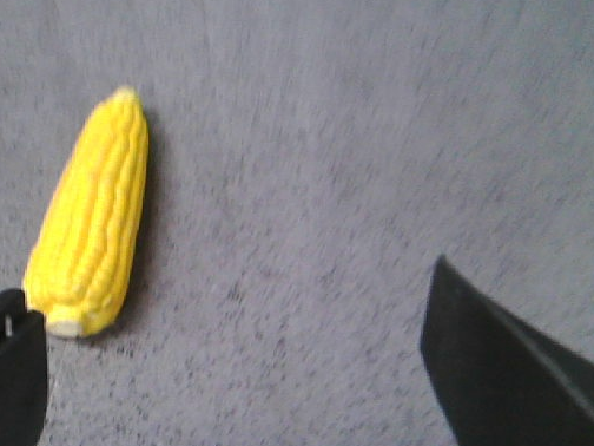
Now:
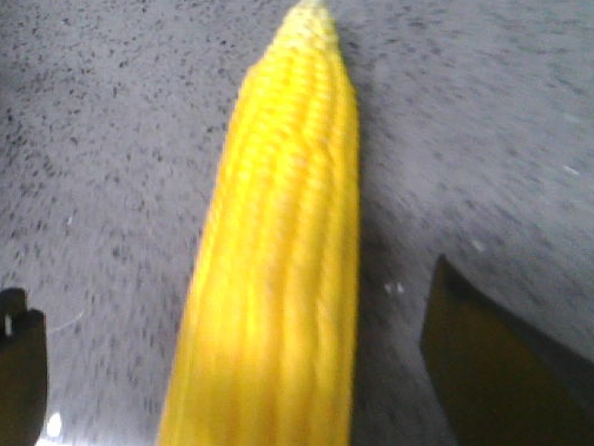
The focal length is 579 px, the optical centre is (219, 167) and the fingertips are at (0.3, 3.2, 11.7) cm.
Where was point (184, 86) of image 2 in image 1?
[58, 141]
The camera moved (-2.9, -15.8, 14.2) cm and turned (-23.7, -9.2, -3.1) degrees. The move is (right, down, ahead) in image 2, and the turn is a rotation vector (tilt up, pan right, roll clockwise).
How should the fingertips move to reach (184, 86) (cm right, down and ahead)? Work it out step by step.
Same point in image 1: (58, 141)
Lens distortion: small
Without the rotation = (58, 141) rotated by (23.7, 9.2, 3.1) degrees = (152, -121)
Shift in y = -121 - 86 = -207 px
Pixels from centre = -121 - 167 = -288 px
Depth = (focal length * move down - pixels from centre * move ahead) / shift = (579 * (-15.8) - (-288) * 14.2) / (-207) = (-9148.2 - (-4089.6)) / (-207) = -5058.6 / (-207) = 24.4 cm
Right of the camera = (x - centre x) * depth / focal length = (184 - 219) * 24.4 / 579 = -1.5 cm
Down from the camera = (y - centre y) * depth / focal length = (86 - 167) * 24.4 / 579 = -3.4 cm
From the fingertips = (right, down, depth) - fingertips = (-1.5, -3.4, 24.4) - (0.3, 3.2, 11.7) = (-1.8, -6.6, 12.7) cm
If I closed now, would that point be between the fingertips? no
